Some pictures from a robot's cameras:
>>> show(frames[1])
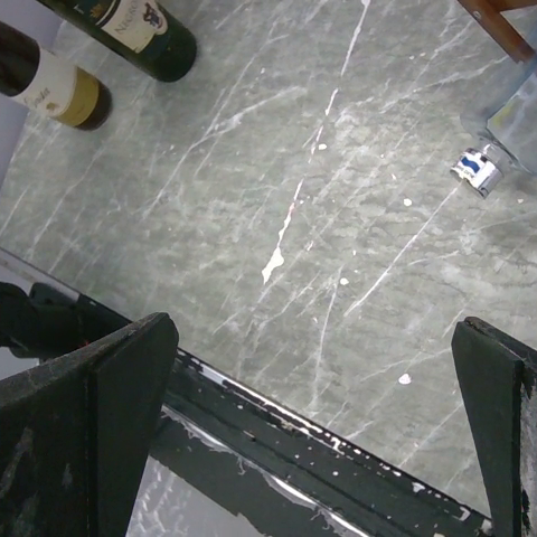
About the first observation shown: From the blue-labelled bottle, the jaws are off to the left as seen in the photo.
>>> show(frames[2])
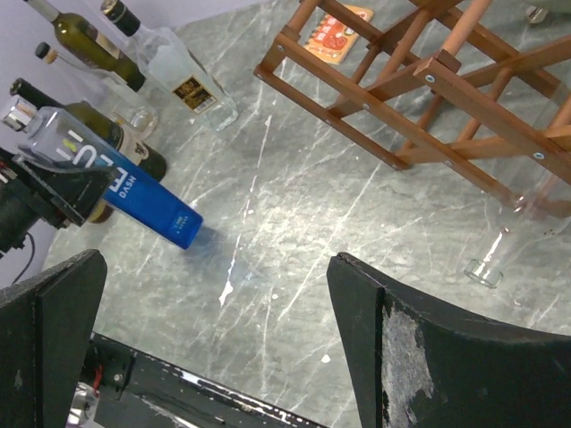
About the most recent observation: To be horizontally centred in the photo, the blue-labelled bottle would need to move right.
